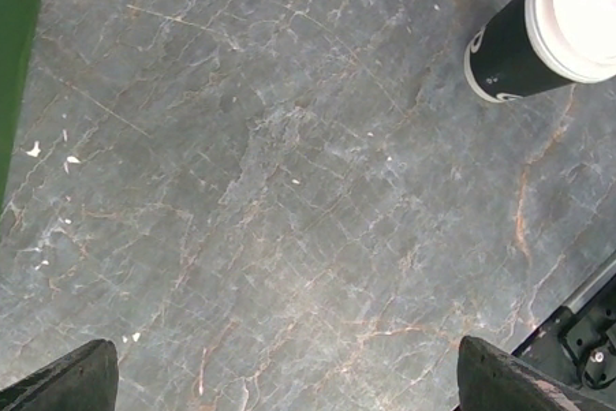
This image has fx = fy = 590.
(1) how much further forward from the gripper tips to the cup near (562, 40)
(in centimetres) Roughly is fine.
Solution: 28 cm.
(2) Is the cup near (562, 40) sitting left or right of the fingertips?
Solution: Right.
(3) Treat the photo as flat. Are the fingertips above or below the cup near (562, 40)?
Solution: Below.
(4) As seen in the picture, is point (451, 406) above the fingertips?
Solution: No.
